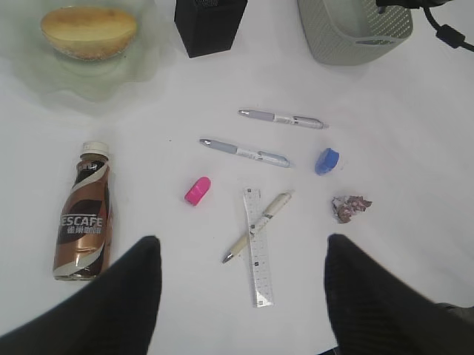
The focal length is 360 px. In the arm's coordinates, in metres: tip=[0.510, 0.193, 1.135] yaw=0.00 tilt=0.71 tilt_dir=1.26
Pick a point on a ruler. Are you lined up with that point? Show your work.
Ruler: at (255, 245)
Going straight down, the gripper lands at: (164, 274)
Error right in the picture: about 0.120 m
Error up in the picture: about 0.039 m
Picture right, in the arm's axes = (cos(yaw), sin(yaw)) = (cos(0.00), sin(0.00)) = (1.000, 0.000)
Picture up, in the arm's axes = (-sin(yaw), cos(yaw)) = (0.000, 1.000)
Move = error right * picture right + error up * picture up = 0.120 * (1.000, 0.000) + 0.039 * (0.000, 1.000) = (0.120, 0.039) m
New position = tip + move = (0.510, 0.193) + (0.120, 0.039) = (0.630, 0.232) m
Distance to move = sqrt(0.120^2 + 0.039^2) = 0.126 m
Lined up (within 0.02 m)? 0.126 >= 0.02, so no
